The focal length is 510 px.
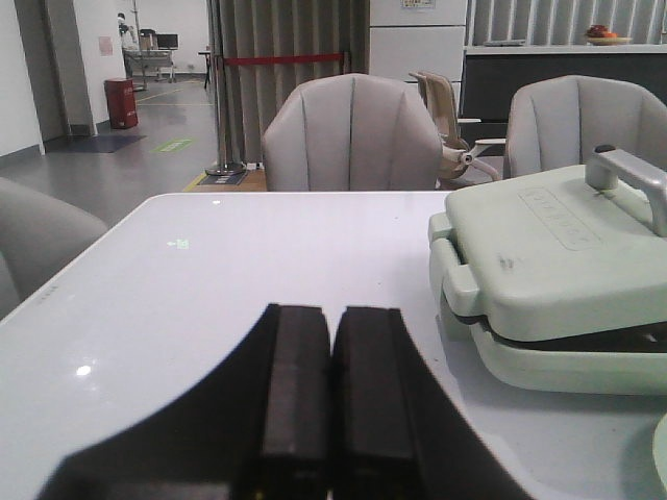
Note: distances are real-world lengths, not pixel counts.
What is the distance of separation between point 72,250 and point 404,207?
0.507m

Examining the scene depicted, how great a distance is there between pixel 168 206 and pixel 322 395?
32.53 inches

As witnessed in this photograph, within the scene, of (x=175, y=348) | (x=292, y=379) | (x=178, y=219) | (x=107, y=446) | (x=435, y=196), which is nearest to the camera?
(x=107, y=446)

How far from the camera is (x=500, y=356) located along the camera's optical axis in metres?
0.363

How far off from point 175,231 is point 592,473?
0.598 meters

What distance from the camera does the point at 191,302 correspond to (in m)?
0.550

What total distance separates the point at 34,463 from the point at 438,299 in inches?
13.21

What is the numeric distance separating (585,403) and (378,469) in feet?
1.258

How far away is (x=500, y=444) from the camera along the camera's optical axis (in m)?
0.354

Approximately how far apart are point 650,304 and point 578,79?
1.235m

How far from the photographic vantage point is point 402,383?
3.44 inches

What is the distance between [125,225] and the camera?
78.2 centimetres

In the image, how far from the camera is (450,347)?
1.515 ft

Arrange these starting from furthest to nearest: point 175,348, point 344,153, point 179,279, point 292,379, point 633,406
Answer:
1. point 344,153
2. point 179,279
3. point 175,348
4. point 633,406
5. point 292,379

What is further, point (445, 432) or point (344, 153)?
point (344, 153)

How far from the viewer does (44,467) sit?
34.0 cm

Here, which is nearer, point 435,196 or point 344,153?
point 435,196

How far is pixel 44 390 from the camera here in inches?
16.36

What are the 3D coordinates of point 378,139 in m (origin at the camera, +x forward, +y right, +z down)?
(1.461, 0.127, -0.251)

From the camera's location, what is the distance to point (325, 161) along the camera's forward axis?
1483 millimetres

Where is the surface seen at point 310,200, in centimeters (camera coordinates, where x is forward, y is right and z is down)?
(88.8, -4.2, -4.6)

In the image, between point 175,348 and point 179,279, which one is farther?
point 179,279

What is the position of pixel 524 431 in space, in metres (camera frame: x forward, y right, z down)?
(0.364, 0.135, 0.145)
